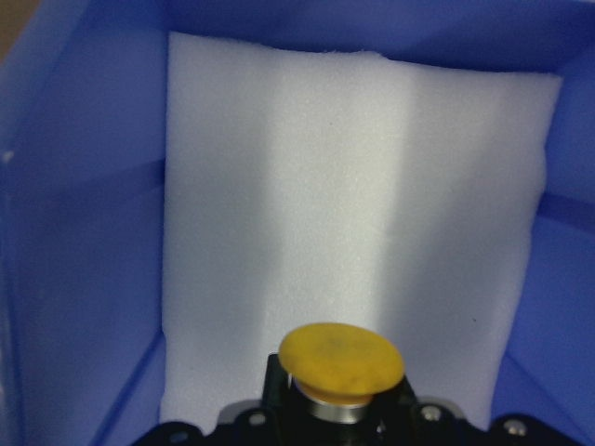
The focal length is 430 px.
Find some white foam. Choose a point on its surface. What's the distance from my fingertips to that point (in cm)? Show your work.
Where the fingertips would meet: at (331, 378), depth ~ 16.0 cm
White foam: at (360, 188), depth ~ 20.2 cm
Ahead = object depth - fingertip depth = 20.2 - 16.0 = 4.2 cm
Right of the fingertips ~ 1.7 cm
Down from the fingertips ~ -7.4 cm
Total distance = sqrt(ahead**2 + right**2 + down**2) = sqrt(4.2**2 + 1.7**2 + (-7.4)**2) = 8.7 cm
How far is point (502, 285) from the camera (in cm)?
21.5
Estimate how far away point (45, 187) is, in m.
0.113
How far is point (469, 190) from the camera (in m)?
0.204
